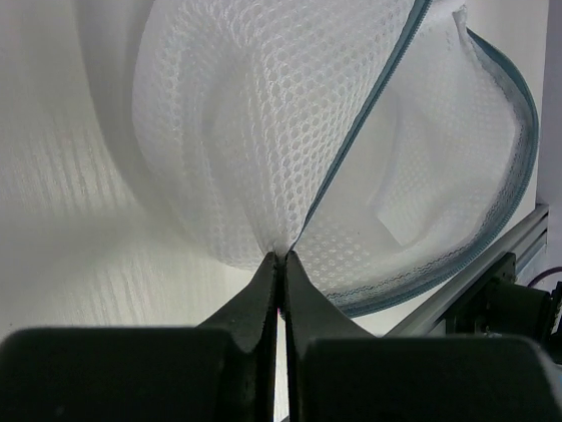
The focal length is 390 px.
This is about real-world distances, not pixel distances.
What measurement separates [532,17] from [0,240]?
0.612 m

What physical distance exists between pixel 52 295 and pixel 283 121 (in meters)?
0.107

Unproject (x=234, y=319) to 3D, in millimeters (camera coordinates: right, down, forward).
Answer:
(-10, 23, 85)

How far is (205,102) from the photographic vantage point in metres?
0.139

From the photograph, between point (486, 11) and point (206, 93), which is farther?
point (486, 11)

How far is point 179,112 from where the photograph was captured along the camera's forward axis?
14.5 centimetres

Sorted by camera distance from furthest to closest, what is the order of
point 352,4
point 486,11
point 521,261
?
1. point 521,261
2. point 486,11
3. point 352,4

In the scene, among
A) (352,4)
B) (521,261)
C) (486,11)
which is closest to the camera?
(352,4)

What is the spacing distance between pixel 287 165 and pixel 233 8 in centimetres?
5.3

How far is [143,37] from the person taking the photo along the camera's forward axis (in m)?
0.147

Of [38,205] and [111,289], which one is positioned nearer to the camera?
[38,205]

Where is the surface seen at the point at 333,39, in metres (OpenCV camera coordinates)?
(0.017, -0.056, 0.129)

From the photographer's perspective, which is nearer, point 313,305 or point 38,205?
point 313,305

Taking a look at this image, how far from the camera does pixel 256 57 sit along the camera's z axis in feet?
0.412

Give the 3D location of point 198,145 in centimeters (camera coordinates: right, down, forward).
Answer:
(-3.0, -2.4, 14.5)

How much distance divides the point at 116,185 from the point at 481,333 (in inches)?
17.46

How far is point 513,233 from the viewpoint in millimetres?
548

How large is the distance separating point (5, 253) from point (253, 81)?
0.339ft

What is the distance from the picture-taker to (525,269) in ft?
1.981

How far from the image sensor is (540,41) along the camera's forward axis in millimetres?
535

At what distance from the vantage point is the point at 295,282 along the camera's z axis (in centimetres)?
11.1

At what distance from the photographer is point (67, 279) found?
0.149 metres

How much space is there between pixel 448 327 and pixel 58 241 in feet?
1.267
